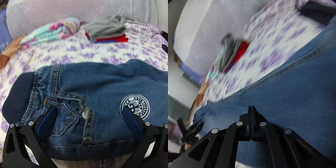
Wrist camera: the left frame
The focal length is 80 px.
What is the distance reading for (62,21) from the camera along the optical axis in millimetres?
392

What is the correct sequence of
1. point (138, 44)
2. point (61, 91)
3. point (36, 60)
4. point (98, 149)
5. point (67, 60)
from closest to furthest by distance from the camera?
point (98, 149), point (61, 91), point (67, 60), point (36, 60), point (138, 44)

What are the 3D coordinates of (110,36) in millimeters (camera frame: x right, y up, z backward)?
(124, 228, -315)

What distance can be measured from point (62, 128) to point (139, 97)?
0.13 meters

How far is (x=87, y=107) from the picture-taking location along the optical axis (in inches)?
4.34

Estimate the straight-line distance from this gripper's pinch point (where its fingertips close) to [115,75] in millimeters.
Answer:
71

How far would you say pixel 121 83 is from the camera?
0.13 meters

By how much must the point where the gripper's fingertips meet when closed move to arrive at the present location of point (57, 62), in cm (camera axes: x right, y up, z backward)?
(-8.6, 9.8, -8.6)

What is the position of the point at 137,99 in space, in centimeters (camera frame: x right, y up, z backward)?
(8.6, -2.5, -10.5)

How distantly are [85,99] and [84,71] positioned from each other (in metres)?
0.05

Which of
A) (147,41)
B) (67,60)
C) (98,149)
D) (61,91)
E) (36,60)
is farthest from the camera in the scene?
(147,41)

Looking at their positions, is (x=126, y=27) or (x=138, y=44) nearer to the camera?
(x=138, y=44)

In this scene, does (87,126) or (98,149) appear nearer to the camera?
(98,149)

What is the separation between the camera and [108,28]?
28.8 centimetres

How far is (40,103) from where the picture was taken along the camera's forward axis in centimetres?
10.8

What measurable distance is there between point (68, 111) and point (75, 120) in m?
0.02

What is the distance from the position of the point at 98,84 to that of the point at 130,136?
3.77 inches

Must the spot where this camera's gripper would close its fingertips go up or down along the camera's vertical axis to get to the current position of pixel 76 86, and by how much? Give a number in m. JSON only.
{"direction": "up", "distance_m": 0.032}

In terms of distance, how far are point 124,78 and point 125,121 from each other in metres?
0.08

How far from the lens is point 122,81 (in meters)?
0.13

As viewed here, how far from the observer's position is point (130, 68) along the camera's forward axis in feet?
0.46

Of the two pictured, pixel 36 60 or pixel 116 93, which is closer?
pixel 116 93

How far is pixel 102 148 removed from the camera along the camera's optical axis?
0.07m

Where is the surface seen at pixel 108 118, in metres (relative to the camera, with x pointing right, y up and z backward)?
(0.034, -0.048, -0.101)

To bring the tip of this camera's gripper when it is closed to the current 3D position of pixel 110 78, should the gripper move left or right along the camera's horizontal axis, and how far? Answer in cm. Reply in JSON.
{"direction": "right", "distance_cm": 3.7}

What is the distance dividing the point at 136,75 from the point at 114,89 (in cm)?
6.2

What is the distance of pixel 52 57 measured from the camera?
0.25 metres
